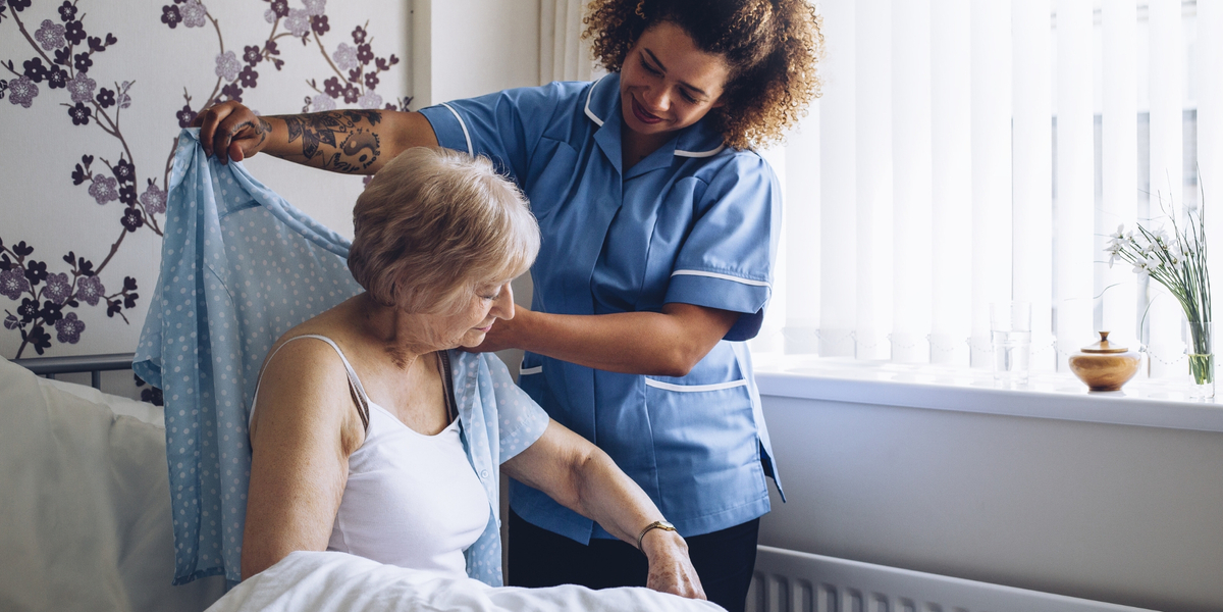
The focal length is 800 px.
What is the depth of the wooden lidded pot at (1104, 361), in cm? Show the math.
Endpoints: (1091, 390), (1131, 351)
Real span ≈ 11.5 cm
Span in pixels = sqrt((1131 - 1091)^2 + (390 - 351)^2) = 56 px
Distance = focal length * real span / span in pixels = 800 * 11.5 / 56 = 164.3 cm
